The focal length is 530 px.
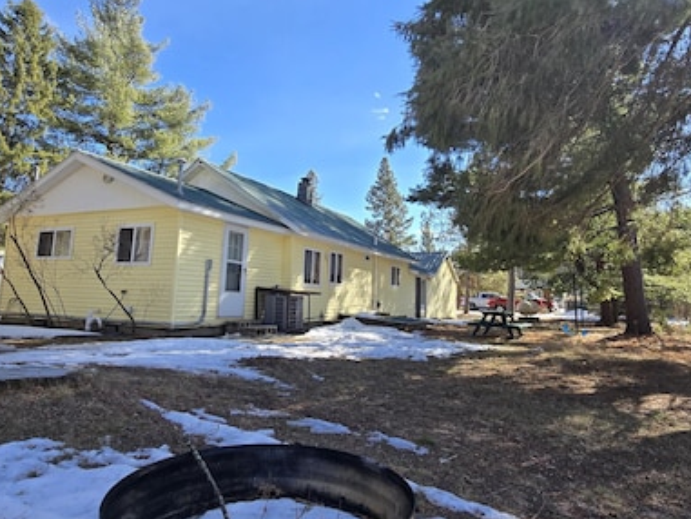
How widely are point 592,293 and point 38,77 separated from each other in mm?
22913

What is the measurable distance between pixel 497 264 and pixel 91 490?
34.7 ft

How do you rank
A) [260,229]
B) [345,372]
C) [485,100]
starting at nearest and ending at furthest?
[485,100] < [345,372] < [260,229]

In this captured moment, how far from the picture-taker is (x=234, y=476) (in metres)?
2.84

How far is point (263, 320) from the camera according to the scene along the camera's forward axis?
518 inches

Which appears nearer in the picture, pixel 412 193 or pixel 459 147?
pixel 459 147

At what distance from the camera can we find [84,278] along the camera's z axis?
12.6 meters

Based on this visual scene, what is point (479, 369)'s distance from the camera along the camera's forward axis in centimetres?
849

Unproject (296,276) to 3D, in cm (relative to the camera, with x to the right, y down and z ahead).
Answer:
(-136, 44, 1482)

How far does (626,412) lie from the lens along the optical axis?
567 centimetres

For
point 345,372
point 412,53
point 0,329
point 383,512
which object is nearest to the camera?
point 383,512

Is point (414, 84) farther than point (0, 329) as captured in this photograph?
No

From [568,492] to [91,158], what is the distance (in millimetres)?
11929

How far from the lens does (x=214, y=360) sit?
7.78m

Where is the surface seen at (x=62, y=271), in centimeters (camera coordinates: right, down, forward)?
(-686, 25, 1292)

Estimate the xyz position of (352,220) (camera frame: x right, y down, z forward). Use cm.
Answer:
(33, -174, 2261)

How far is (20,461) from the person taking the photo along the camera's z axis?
3385 millimetres

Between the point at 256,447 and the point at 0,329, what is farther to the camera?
the point at 0,329

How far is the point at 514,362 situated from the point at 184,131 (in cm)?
2028

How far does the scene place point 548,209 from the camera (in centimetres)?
721

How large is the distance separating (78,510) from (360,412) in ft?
9.82

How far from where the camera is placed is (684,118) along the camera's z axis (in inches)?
287

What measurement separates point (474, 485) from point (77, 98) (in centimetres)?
2492
